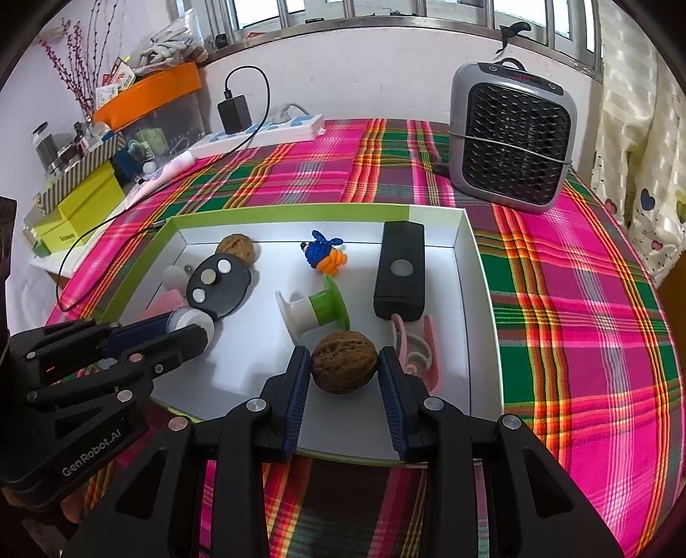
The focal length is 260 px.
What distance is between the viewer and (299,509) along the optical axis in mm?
90

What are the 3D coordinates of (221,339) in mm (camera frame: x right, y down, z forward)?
(-76, 32, 153)

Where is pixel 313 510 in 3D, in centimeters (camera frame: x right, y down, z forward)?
(-1.3, 10.3, 9.0)

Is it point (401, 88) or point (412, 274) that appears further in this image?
point (401, 88)

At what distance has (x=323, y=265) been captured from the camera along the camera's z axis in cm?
16.9

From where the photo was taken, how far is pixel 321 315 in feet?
0.429

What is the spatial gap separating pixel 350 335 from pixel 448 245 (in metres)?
0.105

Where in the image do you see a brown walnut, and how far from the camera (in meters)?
(344, 362), 0.106 meters

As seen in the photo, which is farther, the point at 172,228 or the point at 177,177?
the point at 177,177

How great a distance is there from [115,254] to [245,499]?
348 millimetres

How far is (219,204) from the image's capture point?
261mm

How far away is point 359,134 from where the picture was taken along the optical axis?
35.2cm

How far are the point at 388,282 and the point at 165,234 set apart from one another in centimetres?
19.1

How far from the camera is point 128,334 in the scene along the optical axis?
109 mm

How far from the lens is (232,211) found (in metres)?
0.185

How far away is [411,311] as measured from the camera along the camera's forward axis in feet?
0.440

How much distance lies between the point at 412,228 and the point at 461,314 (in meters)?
0.062

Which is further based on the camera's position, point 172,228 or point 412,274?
point 172,228

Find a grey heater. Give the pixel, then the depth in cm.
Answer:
[512, 137], 15.4 cm
